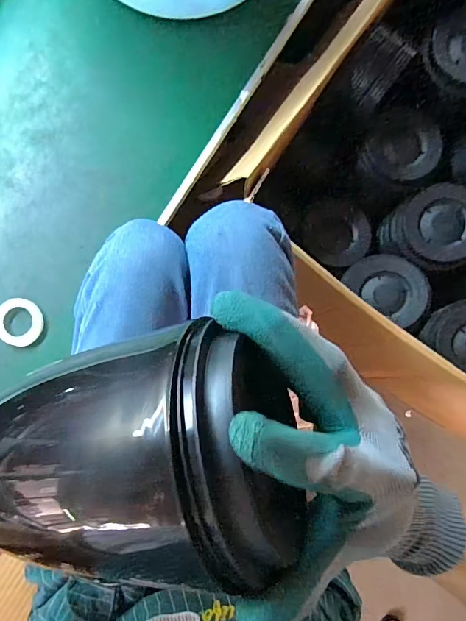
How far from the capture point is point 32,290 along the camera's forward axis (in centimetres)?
49.6

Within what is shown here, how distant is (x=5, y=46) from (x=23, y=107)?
79 mm

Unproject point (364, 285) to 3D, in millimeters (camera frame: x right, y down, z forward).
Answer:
(180, -26, 666)

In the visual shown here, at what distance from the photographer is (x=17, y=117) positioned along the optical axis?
0.529 metres

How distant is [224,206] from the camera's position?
44.2 cm

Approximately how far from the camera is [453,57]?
0.668 m

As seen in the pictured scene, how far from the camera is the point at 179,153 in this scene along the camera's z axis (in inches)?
22.63

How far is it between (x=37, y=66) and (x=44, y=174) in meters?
0.137

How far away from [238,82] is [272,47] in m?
0.059

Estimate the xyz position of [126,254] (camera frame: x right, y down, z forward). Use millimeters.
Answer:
(-107, -50, 396)

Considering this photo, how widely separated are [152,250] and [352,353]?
41.6 cm

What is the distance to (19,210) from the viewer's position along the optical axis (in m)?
0.510

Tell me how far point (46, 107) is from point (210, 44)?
0.749 feet

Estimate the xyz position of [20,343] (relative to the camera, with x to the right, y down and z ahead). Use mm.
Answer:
(-266, 43, 473)

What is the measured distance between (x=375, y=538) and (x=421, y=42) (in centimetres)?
65.6

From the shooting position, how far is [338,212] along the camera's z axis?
2.262 ft

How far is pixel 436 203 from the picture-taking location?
67.5 centimetres

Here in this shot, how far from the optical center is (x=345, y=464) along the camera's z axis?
16.7 centimetres
